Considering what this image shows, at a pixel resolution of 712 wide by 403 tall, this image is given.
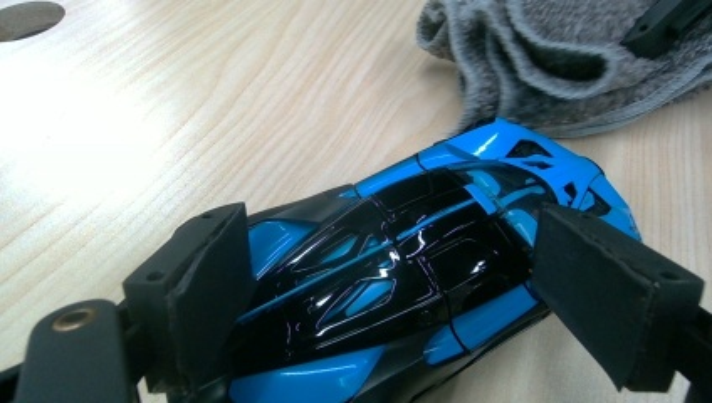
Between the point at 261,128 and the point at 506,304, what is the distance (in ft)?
0.424

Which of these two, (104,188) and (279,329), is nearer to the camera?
(279,329)

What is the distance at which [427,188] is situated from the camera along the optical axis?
0.378 ft

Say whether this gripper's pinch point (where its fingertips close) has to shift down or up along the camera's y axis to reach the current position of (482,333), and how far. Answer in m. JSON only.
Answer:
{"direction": "down", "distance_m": 0.027}

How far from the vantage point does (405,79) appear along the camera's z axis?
194 mm

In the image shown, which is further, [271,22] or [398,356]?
[271,22]

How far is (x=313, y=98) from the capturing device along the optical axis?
18.5cm

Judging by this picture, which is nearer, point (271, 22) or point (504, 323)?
point (504, 323)

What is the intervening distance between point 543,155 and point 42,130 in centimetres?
22.0

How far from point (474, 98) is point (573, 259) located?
0.329 ft

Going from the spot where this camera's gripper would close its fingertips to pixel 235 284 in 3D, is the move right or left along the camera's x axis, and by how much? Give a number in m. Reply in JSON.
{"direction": "left", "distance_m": 0.036}

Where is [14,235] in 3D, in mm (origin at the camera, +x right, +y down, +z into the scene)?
(-130, 13, 138)

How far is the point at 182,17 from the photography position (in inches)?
9.04

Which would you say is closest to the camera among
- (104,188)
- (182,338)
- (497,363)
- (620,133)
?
(182,338)

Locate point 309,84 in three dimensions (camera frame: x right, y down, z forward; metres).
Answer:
(-0.024, -0.061, 0.191)

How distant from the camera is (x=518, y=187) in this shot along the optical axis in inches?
4.73

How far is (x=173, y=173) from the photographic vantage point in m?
0.156

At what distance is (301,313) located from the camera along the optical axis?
91 mm

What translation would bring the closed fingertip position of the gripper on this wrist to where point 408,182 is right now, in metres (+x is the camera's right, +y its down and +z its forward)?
(0.007, -0.014, 0.004)

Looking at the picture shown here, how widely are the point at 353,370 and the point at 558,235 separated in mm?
56

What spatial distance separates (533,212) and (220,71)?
0.560ft

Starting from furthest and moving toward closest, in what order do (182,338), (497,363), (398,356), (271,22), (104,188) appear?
(271,22), (104,188), (497,363), (398,356), (182,338)

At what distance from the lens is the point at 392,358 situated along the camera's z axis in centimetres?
8.9

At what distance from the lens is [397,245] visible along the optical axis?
0.101 m

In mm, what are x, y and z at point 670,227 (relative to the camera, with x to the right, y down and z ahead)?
(122, 10, 141)

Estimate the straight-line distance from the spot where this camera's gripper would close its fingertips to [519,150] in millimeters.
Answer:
59

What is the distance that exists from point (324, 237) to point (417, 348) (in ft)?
0.125
